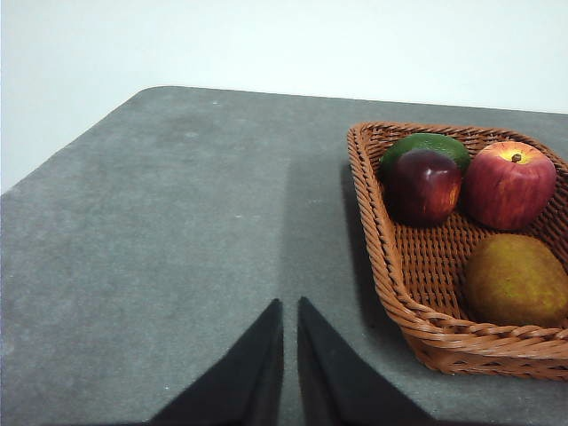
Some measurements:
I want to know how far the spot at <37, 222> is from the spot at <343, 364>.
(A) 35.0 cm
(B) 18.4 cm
(A)
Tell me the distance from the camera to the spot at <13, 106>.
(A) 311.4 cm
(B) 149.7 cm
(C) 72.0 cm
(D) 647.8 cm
(C)
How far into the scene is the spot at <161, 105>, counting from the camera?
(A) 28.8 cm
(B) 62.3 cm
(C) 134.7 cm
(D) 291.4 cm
(B)
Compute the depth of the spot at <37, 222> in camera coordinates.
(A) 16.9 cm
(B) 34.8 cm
(B)
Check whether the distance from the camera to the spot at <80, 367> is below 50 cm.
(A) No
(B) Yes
(B)
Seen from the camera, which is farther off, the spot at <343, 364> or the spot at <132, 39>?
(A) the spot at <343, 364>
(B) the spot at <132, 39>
(B)
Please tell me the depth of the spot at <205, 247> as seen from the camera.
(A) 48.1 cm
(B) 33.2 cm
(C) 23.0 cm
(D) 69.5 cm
(B)
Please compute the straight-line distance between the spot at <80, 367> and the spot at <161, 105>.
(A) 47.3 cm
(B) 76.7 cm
(A)
